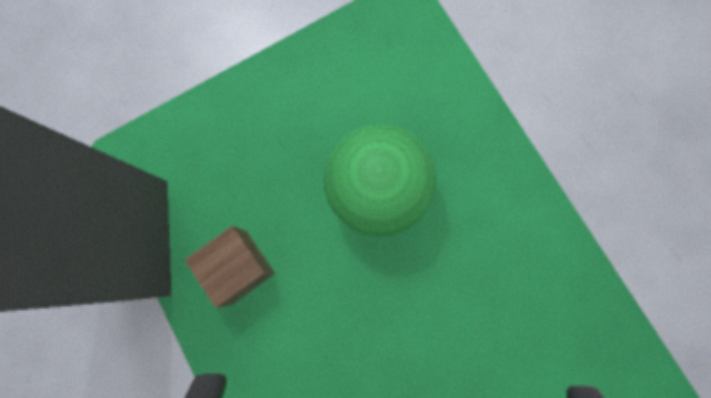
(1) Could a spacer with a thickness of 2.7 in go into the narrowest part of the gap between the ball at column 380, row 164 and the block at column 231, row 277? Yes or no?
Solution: No
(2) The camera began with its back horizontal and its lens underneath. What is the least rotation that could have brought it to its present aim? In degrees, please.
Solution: 9
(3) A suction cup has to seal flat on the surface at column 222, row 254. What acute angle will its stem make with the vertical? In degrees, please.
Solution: 0
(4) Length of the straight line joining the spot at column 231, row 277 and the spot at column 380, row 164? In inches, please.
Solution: 3.7
